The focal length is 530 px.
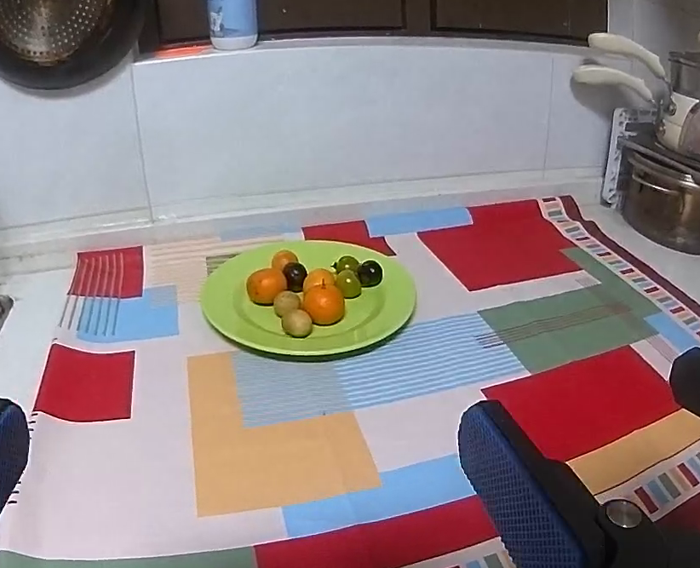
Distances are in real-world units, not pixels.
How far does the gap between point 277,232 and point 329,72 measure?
214 millimetres

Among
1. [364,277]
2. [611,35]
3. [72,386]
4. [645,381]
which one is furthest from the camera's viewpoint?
[611,35]

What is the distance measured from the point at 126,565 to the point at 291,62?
1.803 feet

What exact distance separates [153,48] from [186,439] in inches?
19.10

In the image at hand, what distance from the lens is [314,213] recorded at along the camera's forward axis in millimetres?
676

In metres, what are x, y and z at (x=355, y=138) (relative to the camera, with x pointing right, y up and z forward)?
(0.011, 0.187, 0.660)

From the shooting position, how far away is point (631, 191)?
0.731 meters

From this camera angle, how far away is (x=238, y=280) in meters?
0.558

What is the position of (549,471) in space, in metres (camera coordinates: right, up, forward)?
(0.038, -0.034, 0.087)

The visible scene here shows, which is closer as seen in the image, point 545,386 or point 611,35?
point 545,386

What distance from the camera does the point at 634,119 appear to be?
28.91 inches

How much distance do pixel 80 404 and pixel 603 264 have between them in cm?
62.6

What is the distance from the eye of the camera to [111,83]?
0.531 metres

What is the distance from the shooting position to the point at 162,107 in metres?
0.565

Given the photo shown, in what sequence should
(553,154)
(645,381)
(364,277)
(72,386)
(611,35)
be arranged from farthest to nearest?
(553,154), (611,35), (364,277), (645,381), (72,386)

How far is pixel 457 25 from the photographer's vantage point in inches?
27.19

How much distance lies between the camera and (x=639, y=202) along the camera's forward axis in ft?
2.333

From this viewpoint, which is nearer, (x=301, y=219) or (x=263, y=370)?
(x=263, y=370)

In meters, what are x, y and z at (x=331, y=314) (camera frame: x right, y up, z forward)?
(-0.017, -0.029, 0.497)

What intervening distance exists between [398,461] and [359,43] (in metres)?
0.496

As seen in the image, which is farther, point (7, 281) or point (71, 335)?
point (7, 281)

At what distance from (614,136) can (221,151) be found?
0.607 m

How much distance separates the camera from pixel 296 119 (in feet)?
2.046
